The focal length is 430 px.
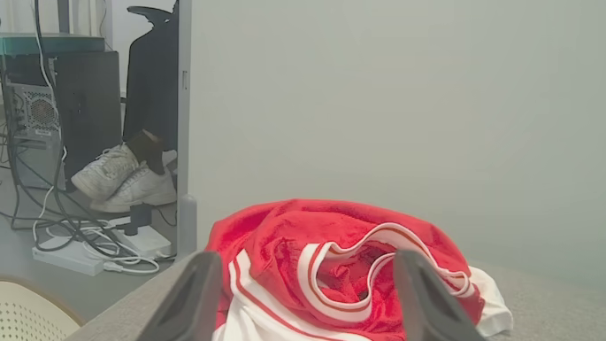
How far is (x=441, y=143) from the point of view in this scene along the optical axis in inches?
29.55

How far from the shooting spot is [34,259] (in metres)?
1.112

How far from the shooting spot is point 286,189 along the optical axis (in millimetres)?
864

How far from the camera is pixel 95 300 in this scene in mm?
988

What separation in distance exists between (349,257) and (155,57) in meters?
1.207

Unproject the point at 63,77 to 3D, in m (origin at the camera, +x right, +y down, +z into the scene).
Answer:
(-0.679, -0.260, 1.288)

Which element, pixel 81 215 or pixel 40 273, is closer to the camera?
pixel 40 273

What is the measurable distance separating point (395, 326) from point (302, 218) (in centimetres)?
10.5

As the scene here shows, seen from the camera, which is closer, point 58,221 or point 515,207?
point 515,207

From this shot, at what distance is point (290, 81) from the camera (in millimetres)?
816

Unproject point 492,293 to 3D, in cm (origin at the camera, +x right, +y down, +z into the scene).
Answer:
(16.2, 10.5, 35.5)

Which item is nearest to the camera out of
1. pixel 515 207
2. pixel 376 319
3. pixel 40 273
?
pixel 376 319

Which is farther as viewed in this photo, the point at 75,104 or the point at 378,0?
the point at 75,104

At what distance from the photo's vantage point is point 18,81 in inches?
49.77

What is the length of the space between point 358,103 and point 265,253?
539 millimetres

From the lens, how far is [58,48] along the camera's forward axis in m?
1.262

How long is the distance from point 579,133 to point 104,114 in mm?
1298

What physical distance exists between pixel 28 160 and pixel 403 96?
117.6 centimetres

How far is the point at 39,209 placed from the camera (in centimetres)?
137.9

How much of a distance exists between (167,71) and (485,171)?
1001 mm

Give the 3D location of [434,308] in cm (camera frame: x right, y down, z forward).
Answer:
(2.5, 2.6, 7.9)

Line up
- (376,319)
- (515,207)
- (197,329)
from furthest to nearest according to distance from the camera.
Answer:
(515,207)
(376,319)
(197,329)

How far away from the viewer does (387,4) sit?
0.734 meters
